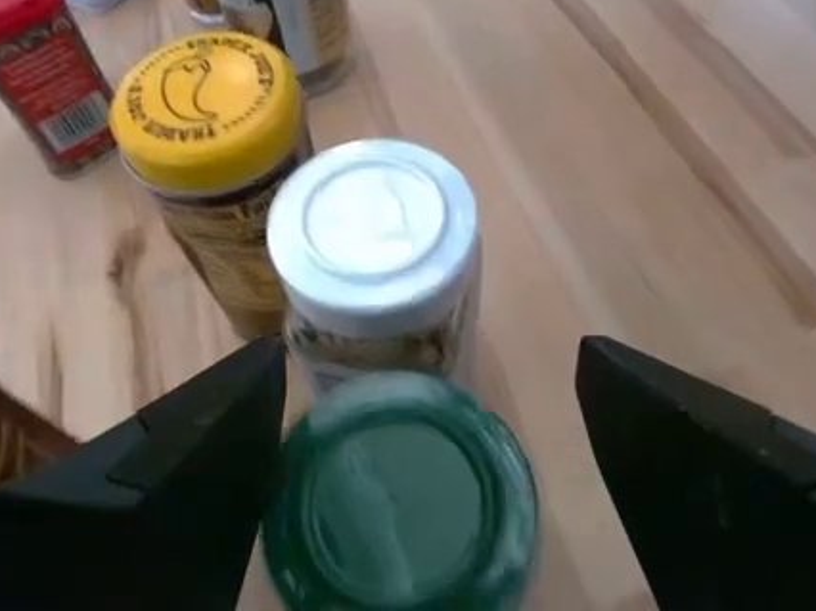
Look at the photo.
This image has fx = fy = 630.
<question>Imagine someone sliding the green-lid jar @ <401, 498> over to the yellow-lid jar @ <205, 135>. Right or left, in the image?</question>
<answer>left</answer>
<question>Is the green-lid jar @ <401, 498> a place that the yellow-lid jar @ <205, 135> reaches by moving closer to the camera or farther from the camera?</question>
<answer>closer</answer>
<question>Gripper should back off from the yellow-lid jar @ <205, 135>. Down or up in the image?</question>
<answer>down</answer>
